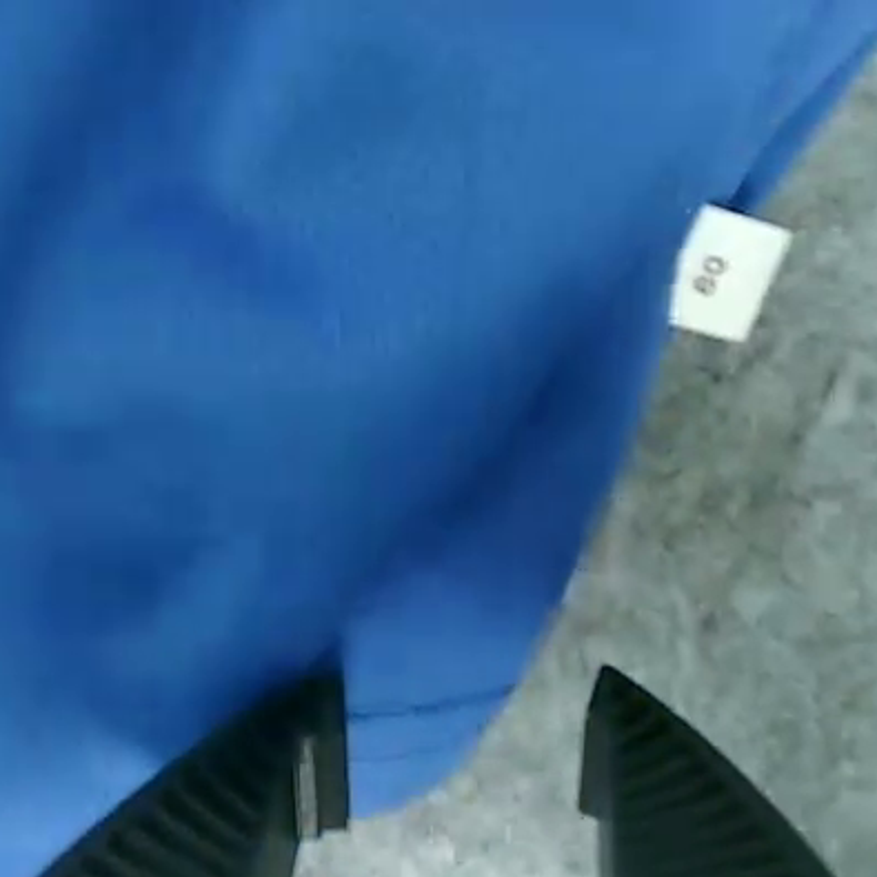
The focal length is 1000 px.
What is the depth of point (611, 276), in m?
0.123
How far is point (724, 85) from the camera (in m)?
0.113
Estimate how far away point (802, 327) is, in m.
0.141
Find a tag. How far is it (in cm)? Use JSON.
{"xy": [729, 276], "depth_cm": 13.7}
